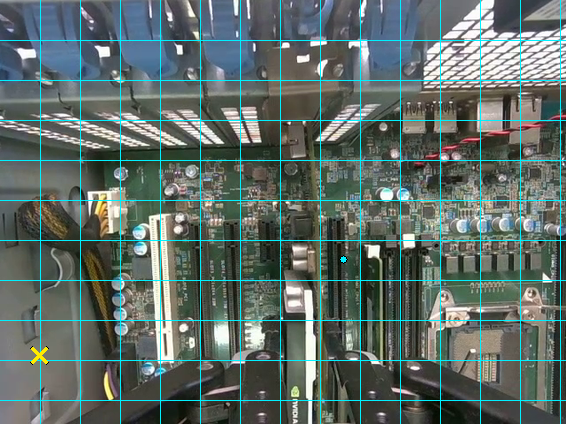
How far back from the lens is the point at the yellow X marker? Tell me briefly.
The point at the yellow X marker sits about 15.5 centimeters away.
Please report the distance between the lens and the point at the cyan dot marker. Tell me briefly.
20.8 centimeters from the camera.
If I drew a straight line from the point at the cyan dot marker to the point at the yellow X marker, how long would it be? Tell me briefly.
About 16.0 centimeters apart.
